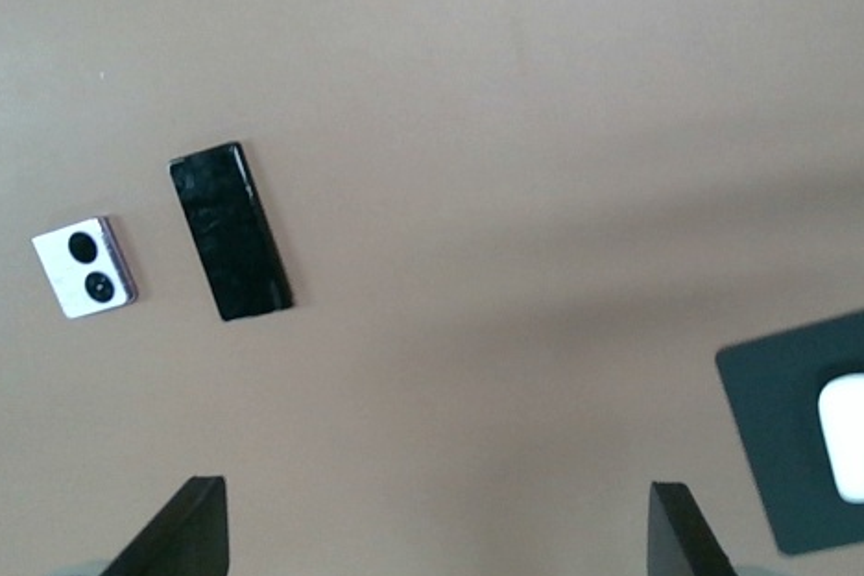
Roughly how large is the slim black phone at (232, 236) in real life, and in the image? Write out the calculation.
Real span ≈ 15.3 cm
Edges: (203, 151), (259, 314)
Span in pixels = √((259 - 203)² + (314 - 151)²) = 172 px
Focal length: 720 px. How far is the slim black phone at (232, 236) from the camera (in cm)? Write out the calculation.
Depth = focal length · real span / span in pixels = 720 · 15.3 / 172 = 64.0 cm
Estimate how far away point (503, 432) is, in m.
0.647
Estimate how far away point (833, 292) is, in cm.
56.7
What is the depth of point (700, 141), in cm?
55.7
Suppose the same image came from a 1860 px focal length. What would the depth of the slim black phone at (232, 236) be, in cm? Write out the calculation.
Depth = focal length · real span / span in pixels = 1860 · 15.3 / 172 = 165.5 cm
